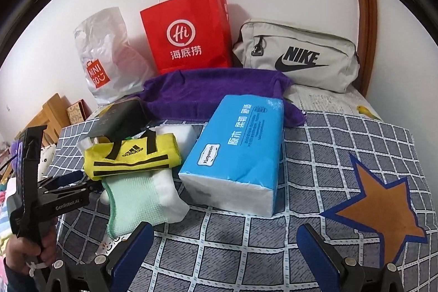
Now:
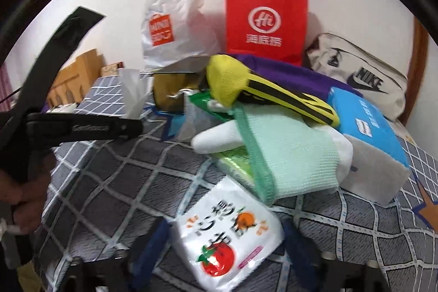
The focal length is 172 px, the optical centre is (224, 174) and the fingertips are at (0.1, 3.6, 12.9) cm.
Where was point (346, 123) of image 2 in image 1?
[191, 156]
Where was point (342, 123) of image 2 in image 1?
[188, 157]
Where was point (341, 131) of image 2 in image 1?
[181, 168]
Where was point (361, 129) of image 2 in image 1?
[202, 159]
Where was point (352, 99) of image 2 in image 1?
[237, 106]
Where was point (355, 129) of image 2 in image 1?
[195, 162]
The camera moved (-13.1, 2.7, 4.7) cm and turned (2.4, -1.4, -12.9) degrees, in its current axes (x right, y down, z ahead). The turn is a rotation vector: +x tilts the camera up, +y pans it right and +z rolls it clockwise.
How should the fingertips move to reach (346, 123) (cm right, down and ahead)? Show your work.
In image 1: (191, 156)
Lens distortion: too large to triangulate
Estimated depth ≈ 11.8 cm
Right of the camera ≈ 10.7 cm
Down from the camera ≈ -4.5 cm
Offset = (right, down, depth) − fingertips = (10.7, -4.5, 11.8) − (0.1, 3.6, 12.9) = (10.6, -8.1, -1.1) cm
If I closed now, would that point be between the fingertips? no
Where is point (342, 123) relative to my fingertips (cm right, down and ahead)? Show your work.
In image 1: (188, 157)
Lens distortion: too large to triangulate
Estimated depth ≈ 12.0 cm
Right of the camera ≈ 10.3 cm
Down from the camera ≈ -4.5 cm
Offset = (right, down, depth) − fingertips = (10.3, -4.5, 12.0) − (0.1, 3.6, 12.9) = (10.2, -8.1, -0.9) cm
If I closed now, would that point be between the fingertips? no
